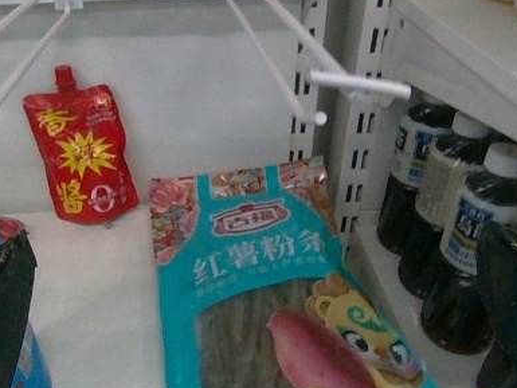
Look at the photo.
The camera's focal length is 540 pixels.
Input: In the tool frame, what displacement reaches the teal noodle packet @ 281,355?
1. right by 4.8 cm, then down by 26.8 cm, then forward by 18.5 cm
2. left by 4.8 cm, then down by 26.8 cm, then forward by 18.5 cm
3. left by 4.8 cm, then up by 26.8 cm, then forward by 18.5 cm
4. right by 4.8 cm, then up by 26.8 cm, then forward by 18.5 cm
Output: 1
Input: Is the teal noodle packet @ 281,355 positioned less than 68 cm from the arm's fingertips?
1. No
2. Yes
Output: 2
